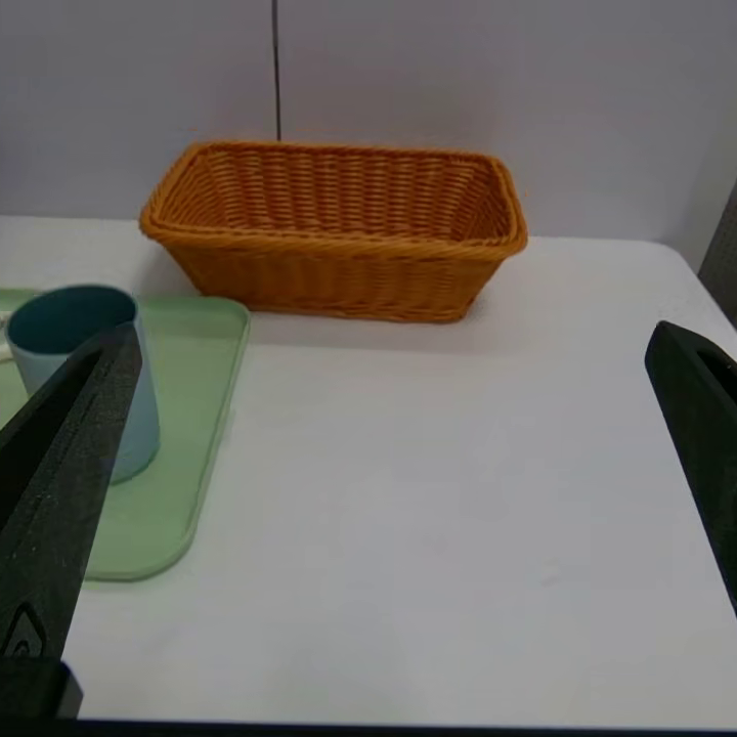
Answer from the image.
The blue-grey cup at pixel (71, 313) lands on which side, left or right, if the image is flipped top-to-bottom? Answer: left
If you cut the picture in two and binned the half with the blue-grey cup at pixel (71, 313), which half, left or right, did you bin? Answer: left
